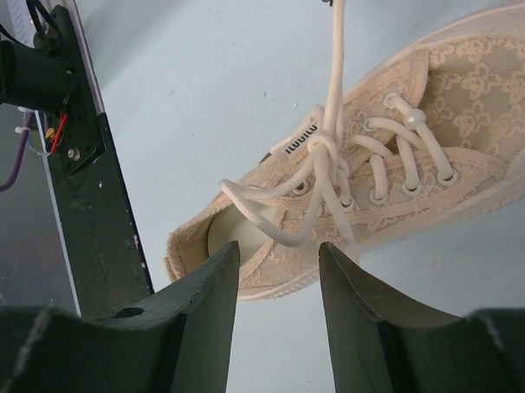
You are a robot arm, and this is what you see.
**Sideways adjustment for the shoe?**
right: 9.1 cm

**Going 10 cm along the direction the fingers point: short of the shoe still?**
no

